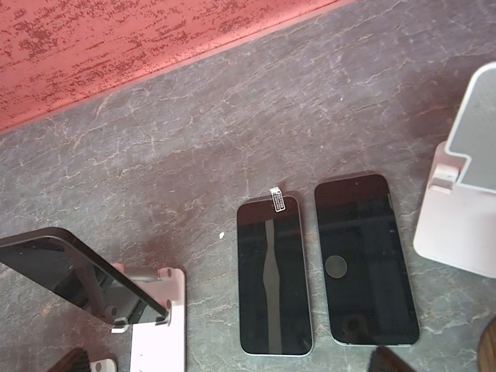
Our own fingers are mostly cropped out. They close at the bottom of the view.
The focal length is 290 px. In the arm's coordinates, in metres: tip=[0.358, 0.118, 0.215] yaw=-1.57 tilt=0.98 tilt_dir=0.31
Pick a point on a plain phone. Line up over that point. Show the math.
Plain phone: at (365, 263)
Where the gripper would land: (312, 354)
Offset right in the image ≈ 0.058 m
Offset up in the image ≈ 0.070 m
Image right, in the arm's axes = (cos(yaw), sin(yaw)) = (cos(-1.57), sin(-1.57)) = (0.001, -1.000)
Image up, in the arm's axes = (-sin(yaw), cos(yaw)) = (1.000, 0.001)
Move = offset right * image right + offset up * image up = 0.058 * (0.001, -1.000) + 0.070 * (1.000, 0.001) = (0.070, -0.058) m
Goal = tip + move = (0.358, 0.118) + (0.070, -0.058) = (0.428, 0.060) m
Length of the move = sqrt(0.070^2 + (-0.058)^2) = 0.091 m
Already lined up (within 0.02 m)? 0.091 >= 0.02, so no
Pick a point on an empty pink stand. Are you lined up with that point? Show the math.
Empty pink stand: at (463, 226)
Where the gripper would land: (312, 354)
Offset right in the image ≈ 0.139 m
Offset up in the image ≈ 0.091 m
Image right, in the arm's axes = (cos(yaw), sin(yaw)) = (cos(-1.57), sin(-1.57)) = (0.001, -1.000)
Image up, in the arm's axes = (-sin(yaw), cos(yaw)) = (1.000, 0.001)
Move = offset right * image right + offset up * image up = 0.139 * (0.001, -1.000) + 0.091 * (1.000, 0.001) = (0.091, -0.139) m
Goal = tip + move = (0.358, 0.118) + (0.091, -0.139) = (0.449, -0.021) m
Length of the move = sqrt(0.091^2 + (-0.139)^2) = 0.166 m
Lined up (within 0.02 m)? 0.166 >= 0.02, so no
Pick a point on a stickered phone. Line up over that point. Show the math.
Stickered phone: at (275, 276)
Where the gripper would land: (312, 354)
Offset right in the image ≈ -0.026 m
Offset up in the image ≈ 0.066 m
Image right, in the arm's axes = (cos(yaw), sin(yaw)) = (cos(-1.57), sin(-1.57)) = (0.001, -1.000)
Image up, in the arm's axes = (-sin(yaw), cos(yaw)) = (1.000, 0.001)
Move = offset right * image right + offset up * image up = -0.026 * (0.001, -1.000) + 0.066 * (1.000, 0.001) = (0.066, 0.026) m
Goal = tip + move = (0.358, 0.118) + (0.066, 0.026) = (0.424, 0.144) m
Length of the move = sqrt(0.066^2 + 0.026^2) = 0.071 m
Already lined up (within 0.02 m)? 0.071 >= 0.02, so no
